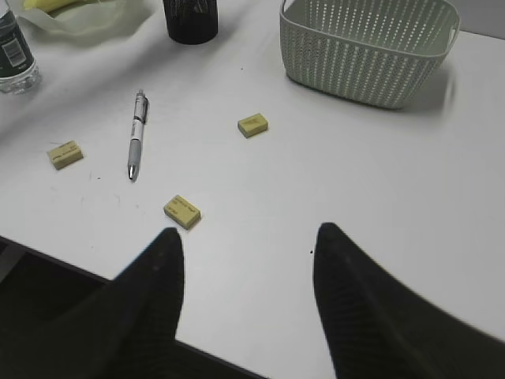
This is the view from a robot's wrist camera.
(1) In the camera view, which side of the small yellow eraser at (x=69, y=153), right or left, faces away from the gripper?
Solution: Left.
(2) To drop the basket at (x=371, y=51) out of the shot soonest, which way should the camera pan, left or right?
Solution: Left.
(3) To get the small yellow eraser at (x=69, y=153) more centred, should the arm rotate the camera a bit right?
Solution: No.
